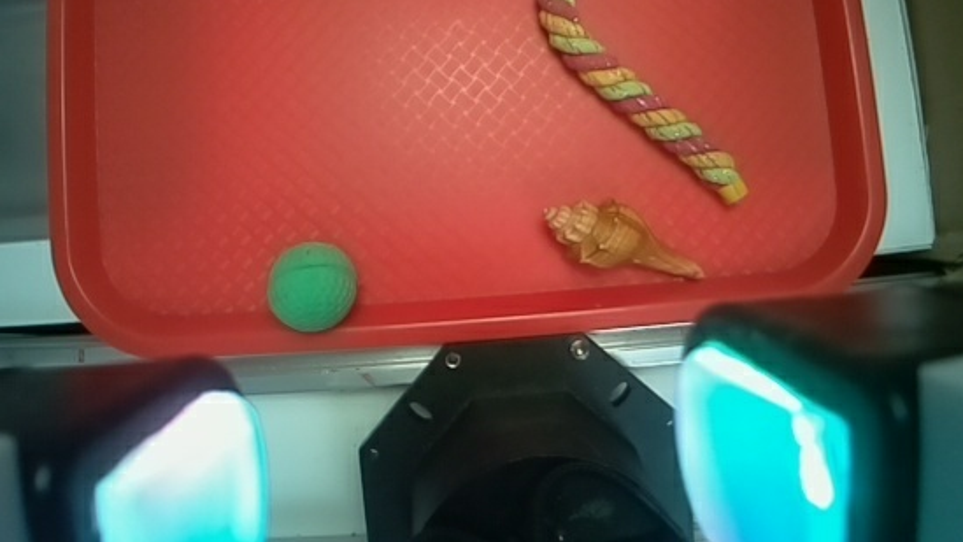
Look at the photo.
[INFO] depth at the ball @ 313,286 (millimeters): 239
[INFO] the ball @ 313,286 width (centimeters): 3.7
